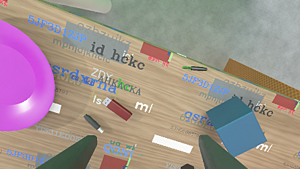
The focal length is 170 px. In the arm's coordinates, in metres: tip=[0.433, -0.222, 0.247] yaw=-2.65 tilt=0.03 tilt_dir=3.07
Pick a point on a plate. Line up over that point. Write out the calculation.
Plate: pixel (11, 77)
Spot straight below the gripper: (154, 73)
Error right in the picture: about -0.223 m
Error up in the picture: about -0.008 m
Picture right, in the arm's axes = (cos(yaw), sin(yaw)) = (cos(-2.65), sin(-2.65)) = (-0.882, -0.472)
Picture up, in the arm's axes = (-sin(yaw), cos(yaw)) = (0.472, -0.882)
Move = error right * picture right + error up * picture up = -0.223 * (-0.882, -0.472) + (-0.008) * (0.472, -0.882) = (0.193, 0.112) m
Target = tip + move = (0.433, -0.222) + (0.193, 0.112) = (0.626, -0.110) m
Length of the move = sqrt(0.193^2 + 0.112^2) = 0.223 m
Lined up before moving (within 0.02 m)? 0.223 >= 0.02, so no
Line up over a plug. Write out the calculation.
Plug: pixel (195, 68)
Spot straight below the gripper: (154, 73)
Error right in the picture: about 0.065 m
Error up in the picture: about 0.009 m
Picture right, in the arm's axes = (cos(yaw), sin(yaw)) = (cos(-2.65), sin(-2.65)) = (-0.882, -0.472)
Picture up, in the arm's axes = (-sin(yaw), cos(yaw)) = (0.472, -0.882)
Move = error right * picture right + error up * picture up = 0.065 * (-0.882, -0.472) + 0.009 * (0.472, -0.882) = (-0.053, -0.039) m
Target = tip + move = (0.433, -0.222) + (-0.053, -0.039) = (0.380, -0.261) m
Length of the move = sqrt((-0.053)^2 + (-0.039)^2) = 0.066 m
Lined up before moving (within 0.02 m)? 0.066 >= 0.02, so no
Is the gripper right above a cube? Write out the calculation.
Cube: pixel (236, 127)
Spot straight below the gripper: (154, 73)
Error right in the picture: about 0.119 m
Error up in the picture: about -0.064 m
Picture right, in the arm's axes = (cos(yaw), sin(yaw)) = (cos(-2.65), sin(-2.65)) = (-0.882, -0.472)
Picture up, in the arm's axes = (-sin(yaw), cos(yaw)) = (0.472, -0.882)
Move = error right * picture right + error up * picture up = 0.119 * (-0.882, -0.472) + (-0.064) * (0.472, -0.882) = (-0.135, 0.000) m
Target = tip + move = (0.433, -0.222) + (-0.135, 0.000) = (0.298, -0.222) m
Length of the move = sqrt((-0.135)^2 + 0.000^2) = 0.135 m
Lined up (within 0.02 m)? 0.135 >= 0.02, so no
